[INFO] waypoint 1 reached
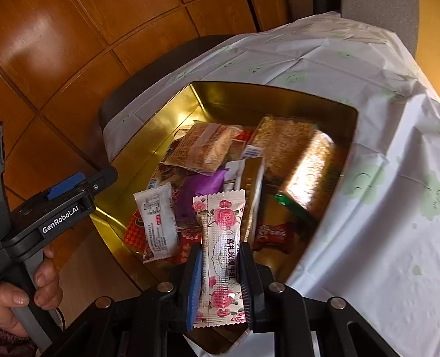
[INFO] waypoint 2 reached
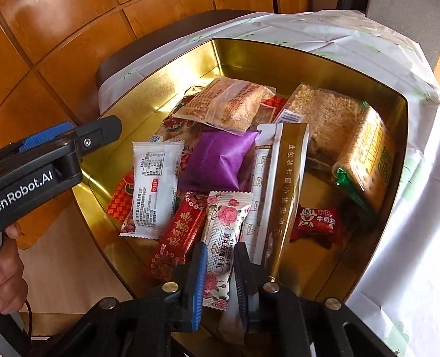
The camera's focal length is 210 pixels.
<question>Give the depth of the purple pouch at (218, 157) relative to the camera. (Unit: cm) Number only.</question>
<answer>15.1</answer>
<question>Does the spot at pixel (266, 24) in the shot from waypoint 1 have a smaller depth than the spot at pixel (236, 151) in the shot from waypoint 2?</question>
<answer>nope</answer>
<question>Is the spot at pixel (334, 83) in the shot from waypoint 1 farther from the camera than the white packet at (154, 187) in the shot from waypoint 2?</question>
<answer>yep</answer>
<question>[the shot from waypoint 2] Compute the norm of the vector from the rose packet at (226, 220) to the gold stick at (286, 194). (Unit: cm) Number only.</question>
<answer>4.4</answer>
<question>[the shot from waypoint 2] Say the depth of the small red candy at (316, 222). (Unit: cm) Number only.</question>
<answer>12.5</answer>
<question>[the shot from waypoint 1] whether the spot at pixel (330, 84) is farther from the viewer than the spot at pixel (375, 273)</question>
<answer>yep</answer>
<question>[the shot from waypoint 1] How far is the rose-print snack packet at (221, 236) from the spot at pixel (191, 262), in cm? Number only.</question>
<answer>2.6</answer>
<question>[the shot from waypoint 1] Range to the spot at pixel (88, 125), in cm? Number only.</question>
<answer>73.5</answer>
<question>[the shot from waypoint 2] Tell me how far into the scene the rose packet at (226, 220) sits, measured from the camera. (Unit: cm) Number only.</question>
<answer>13.3</answer>
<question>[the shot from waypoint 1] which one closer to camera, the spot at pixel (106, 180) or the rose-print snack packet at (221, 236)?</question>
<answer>rose-print snack packet at (221, 236)</answer>
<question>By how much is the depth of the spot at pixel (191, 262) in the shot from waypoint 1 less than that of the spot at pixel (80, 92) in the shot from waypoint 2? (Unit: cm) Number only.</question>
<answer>53.6</answer>
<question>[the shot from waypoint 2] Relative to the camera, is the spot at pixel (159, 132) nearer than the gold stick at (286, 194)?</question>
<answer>nope</answer>
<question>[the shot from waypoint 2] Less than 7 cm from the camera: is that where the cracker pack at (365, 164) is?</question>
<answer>nope</answer>
